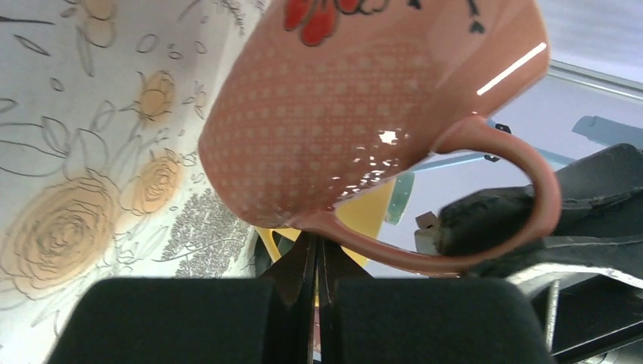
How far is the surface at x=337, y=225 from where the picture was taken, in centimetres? 10.9 cm.
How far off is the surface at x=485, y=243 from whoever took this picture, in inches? 3.4 in.
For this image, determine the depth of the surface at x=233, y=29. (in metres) 0.157 m.
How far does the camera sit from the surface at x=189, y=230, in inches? 7.2 in.
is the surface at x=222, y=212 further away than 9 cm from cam Yes.
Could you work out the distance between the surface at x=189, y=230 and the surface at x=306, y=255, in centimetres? 10.8 cm.
